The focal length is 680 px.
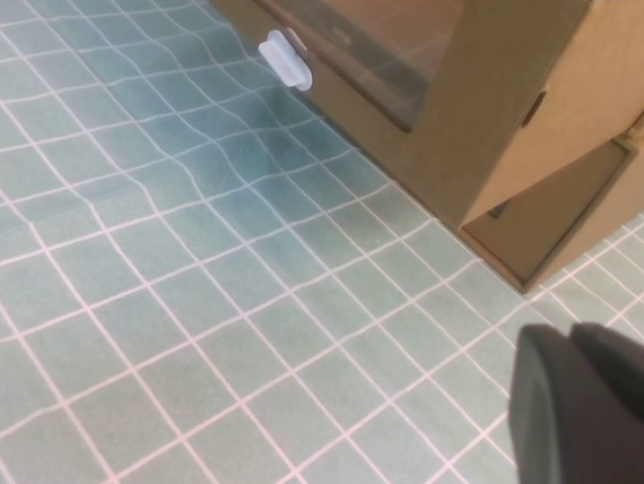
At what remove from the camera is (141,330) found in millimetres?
390

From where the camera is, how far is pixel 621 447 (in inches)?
2.55

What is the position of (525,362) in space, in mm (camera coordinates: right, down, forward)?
(33, 19, 112)

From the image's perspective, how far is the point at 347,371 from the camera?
417 millimetres

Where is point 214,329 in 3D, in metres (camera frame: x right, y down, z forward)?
(-0.065, 0.053, 0.406)

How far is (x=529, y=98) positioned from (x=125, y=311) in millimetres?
250

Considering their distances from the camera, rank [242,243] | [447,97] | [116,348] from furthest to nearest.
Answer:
[242,243] → [116,348] → [447,97]

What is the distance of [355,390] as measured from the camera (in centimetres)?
40.9

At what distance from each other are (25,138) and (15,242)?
0.10m

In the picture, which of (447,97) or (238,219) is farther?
(238,219)

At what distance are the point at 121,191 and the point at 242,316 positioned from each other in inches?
4.96

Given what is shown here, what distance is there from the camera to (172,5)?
665 mm

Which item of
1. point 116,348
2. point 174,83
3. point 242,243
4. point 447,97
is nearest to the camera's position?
point 447,97

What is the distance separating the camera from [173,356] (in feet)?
1.26

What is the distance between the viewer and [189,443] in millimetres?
351

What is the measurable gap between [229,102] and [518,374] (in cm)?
49.5

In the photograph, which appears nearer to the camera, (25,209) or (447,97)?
(447,97)

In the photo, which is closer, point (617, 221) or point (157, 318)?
point (157, 318)

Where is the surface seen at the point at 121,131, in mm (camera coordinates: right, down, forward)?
(-149, -82, 507)

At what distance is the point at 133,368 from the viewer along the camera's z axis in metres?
0.37

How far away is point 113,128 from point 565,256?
0.35 meters

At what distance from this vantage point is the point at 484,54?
280 millimetres

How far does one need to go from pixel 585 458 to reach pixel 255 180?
468 mm
